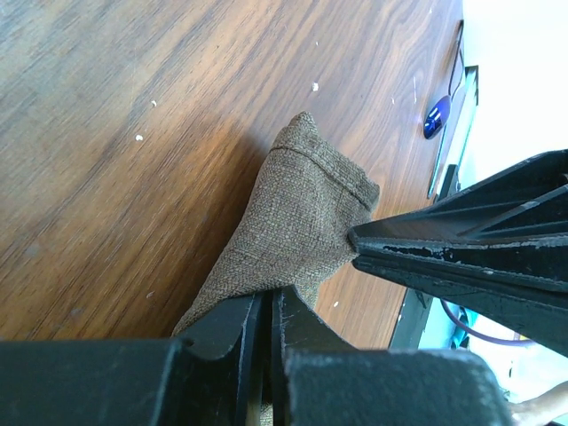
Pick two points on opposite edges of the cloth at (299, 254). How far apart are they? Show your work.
True size ≈ 3.6 cm
Edge pixels: (240, 223), (334, 273)
Size in pixels = √((334 - 240)² + (273 - 223)²) = 106 px
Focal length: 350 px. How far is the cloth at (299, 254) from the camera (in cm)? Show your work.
Depth = focal length × true size / size in pixels = 350 × 3.6 / 106 = 11.9 cm
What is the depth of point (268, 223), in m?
0.114
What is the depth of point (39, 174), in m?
0.083
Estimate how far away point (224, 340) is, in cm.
7.2
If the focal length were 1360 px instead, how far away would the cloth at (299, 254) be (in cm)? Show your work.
Depth = focal length × true size / size in pixels = 1360 × 3.6 / 106 = 46.2 cm
